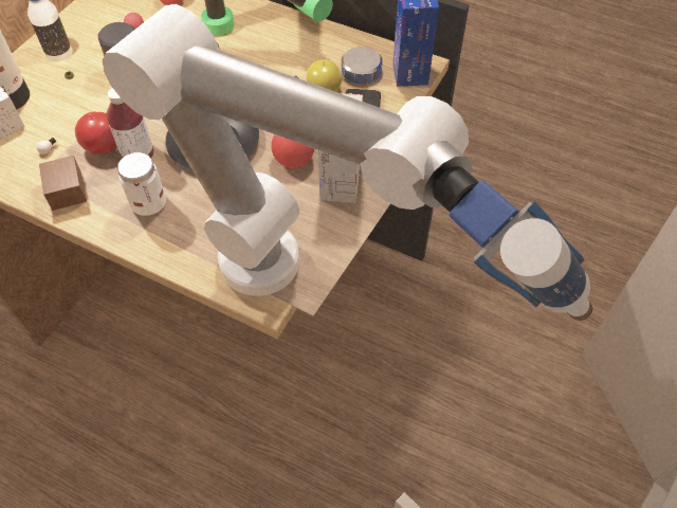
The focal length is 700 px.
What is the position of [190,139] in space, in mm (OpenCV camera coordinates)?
(-200, -156, 949)

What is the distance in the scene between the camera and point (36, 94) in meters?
1.432

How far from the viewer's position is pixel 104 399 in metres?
1.907

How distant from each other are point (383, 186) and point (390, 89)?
0.569 metres

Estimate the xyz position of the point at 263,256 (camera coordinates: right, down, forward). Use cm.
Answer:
(-11.5, 0.4, 107.6)

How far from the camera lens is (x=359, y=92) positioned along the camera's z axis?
55.93 inches

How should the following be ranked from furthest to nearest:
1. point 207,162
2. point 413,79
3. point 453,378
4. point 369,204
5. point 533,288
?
point 453,378 > point 413,79 > point 369,204 > point 207,162 > point 533,288

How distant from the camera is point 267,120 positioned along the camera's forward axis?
897mm

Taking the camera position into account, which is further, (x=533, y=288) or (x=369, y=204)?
(x=369, y=204)

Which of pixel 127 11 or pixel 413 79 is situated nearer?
pixel 413 79

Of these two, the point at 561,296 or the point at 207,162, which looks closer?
the point at 561,296

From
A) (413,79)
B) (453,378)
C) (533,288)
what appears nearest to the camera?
(533,288)

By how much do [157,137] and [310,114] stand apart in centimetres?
57.6

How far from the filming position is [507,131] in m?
2.471

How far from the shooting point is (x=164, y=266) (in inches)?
46.98

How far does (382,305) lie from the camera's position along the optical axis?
6.799 ft

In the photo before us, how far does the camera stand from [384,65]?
58.27 inches

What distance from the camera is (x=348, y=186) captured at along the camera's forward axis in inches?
48.52

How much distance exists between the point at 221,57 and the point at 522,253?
461 millimetres

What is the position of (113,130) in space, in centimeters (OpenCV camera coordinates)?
(-40.4, -22.1, 125.5)

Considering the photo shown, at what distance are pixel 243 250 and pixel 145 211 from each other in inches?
10.90

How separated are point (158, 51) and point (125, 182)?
37.4cm

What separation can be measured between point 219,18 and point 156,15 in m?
0.641
